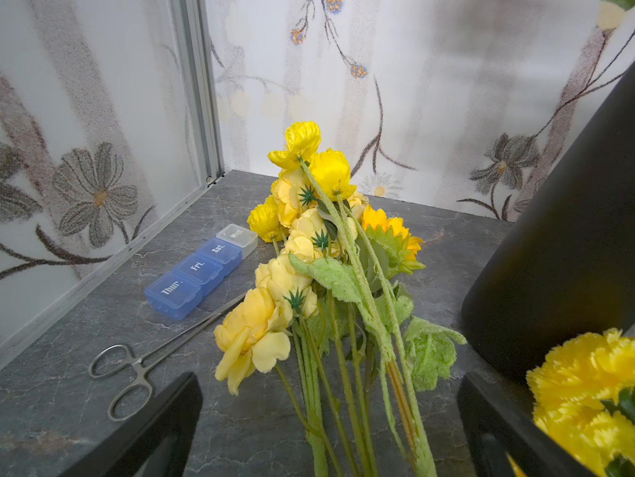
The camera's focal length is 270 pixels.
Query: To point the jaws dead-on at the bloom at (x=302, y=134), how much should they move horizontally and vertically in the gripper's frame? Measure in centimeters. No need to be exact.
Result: left by 2 centimeters; up by 6 centimeters
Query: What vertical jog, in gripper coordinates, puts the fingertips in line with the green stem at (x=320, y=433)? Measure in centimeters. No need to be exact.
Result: down by 9 centimeters
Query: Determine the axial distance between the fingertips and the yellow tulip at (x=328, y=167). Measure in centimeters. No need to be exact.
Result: 18 centimeters
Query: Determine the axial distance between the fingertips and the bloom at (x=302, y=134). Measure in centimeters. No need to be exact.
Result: 18 centimeters
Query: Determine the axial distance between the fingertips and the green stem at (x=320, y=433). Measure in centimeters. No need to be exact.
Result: 4 centimeters
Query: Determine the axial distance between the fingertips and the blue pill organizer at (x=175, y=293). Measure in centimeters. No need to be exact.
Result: 12 centimeters
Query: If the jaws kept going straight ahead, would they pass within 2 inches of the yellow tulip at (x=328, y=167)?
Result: yes
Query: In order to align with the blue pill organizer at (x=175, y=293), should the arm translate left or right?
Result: left
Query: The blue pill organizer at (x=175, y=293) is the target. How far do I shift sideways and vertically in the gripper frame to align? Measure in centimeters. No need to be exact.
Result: left by 13 centimeters; down by 5 centimeters
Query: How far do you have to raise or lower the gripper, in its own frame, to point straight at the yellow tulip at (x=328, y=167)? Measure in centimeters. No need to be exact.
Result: up by 3 centimeters
